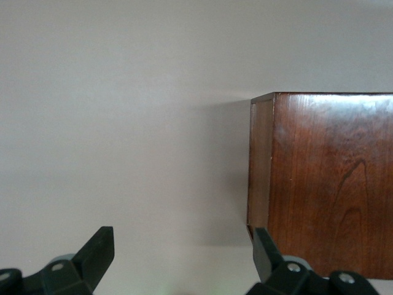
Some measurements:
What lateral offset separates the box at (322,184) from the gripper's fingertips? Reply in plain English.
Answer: The lateral offset of the box at (322,184) from the gripper fingertips is 0.230 metres to the right.
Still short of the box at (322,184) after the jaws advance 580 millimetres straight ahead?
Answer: Nope
